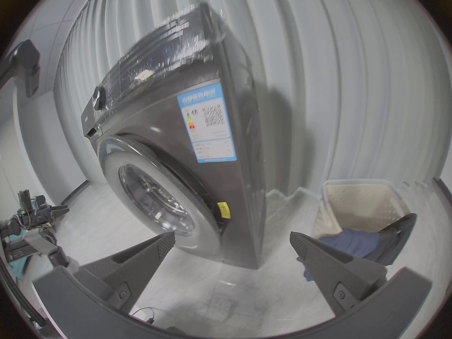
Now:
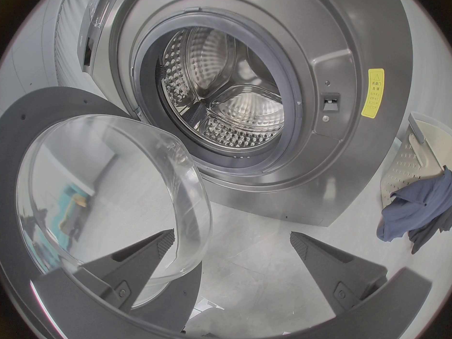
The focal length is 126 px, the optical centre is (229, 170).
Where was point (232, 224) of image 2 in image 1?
[185, 264]
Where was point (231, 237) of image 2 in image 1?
[183, 275]
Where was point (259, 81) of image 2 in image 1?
hidden
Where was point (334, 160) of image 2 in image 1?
[225, 232]
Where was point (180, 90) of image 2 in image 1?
hidden
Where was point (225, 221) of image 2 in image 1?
[180, 262]
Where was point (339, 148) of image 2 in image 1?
[224, 227]
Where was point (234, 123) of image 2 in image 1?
hidden
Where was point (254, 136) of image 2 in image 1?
hidden
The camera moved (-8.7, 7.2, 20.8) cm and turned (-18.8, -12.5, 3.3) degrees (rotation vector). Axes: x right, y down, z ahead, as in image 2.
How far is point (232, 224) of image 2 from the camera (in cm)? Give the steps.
Match in image 1: (185, 264)
Lens distortion: too large to triangulate
Depth ~ 54.9 cm
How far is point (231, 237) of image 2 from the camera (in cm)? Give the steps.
Match in image 1: (183, 275)
Lens distortion: too large to triangulate
Depth ~ 51.1 cm
